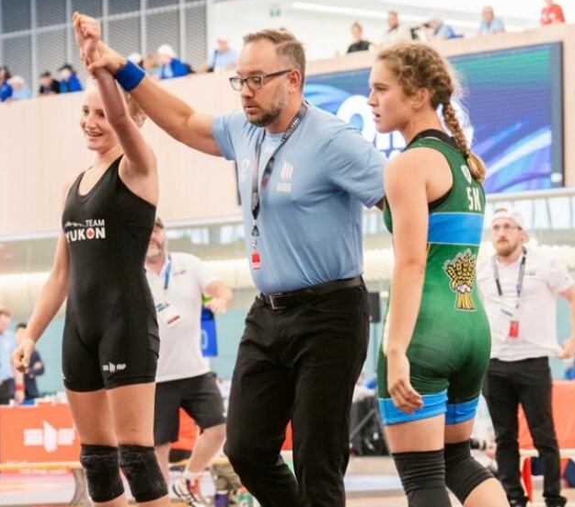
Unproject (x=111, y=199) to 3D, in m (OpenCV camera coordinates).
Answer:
(-0.61, -0.19, 5.30)

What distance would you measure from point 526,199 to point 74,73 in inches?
342

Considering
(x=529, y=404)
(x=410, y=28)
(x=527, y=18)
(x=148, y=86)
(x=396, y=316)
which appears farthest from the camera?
(x=527, y=18)

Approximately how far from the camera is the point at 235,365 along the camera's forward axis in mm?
5200

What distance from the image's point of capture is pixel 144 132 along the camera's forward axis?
2225cm

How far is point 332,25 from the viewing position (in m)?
27.7

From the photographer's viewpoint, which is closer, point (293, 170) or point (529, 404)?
point (293, 170)

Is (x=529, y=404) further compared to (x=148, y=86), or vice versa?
(x=529, y=404)

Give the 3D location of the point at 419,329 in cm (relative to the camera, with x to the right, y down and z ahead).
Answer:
(38, 22, 438)

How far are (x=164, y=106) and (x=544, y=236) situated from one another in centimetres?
1461

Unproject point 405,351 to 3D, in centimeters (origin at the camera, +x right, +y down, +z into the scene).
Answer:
(33, 28, 424)

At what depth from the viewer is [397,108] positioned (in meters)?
4.57

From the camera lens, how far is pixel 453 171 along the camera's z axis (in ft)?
14.6

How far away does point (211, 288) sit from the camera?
10020mm

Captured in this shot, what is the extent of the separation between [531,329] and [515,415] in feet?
1.93

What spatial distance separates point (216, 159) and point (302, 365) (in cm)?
1730

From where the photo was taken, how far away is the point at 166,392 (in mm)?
10052

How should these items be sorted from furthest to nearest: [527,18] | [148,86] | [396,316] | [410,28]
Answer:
[527,18]
[410,28]
[148,86]
[396,316]

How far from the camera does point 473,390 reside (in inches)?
180

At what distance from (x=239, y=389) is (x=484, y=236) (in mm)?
14644

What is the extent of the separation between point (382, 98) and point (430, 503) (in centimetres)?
122

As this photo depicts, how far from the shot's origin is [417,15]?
27468mm

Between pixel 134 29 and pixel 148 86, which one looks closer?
pixel 148 86
